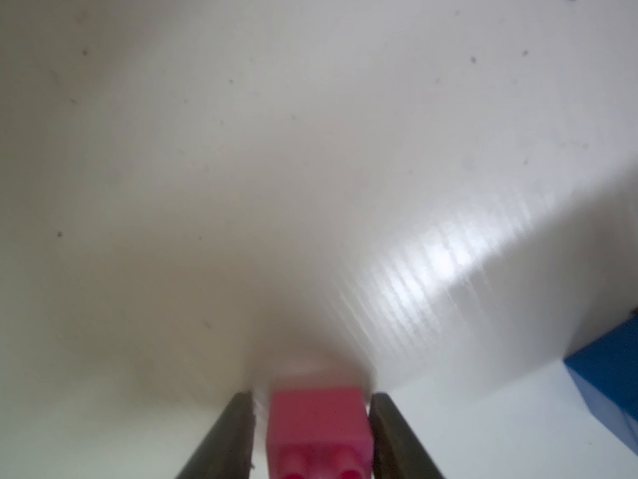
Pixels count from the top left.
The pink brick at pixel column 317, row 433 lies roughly 1.7 centimeters from the fingertips.
